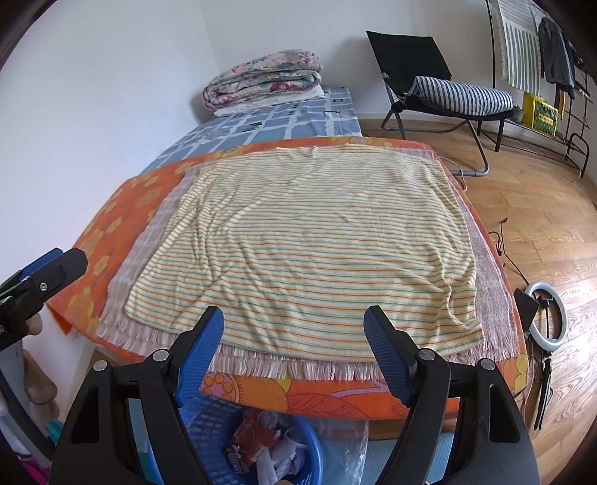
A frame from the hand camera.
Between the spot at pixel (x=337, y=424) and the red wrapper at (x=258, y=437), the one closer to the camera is the red wrapper at (x=258, y=437).
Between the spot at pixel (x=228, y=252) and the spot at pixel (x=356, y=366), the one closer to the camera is the spot at pixel (x=356, y=366).
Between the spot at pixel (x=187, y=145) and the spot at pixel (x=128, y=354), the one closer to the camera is the spot at pixel (x=128, y=354).
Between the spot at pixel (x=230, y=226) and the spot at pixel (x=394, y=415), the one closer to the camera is the spot at pixel (x=394, y=415).
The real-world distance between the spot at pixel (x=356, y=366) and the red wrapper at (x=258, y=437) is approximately 29 centimeters.
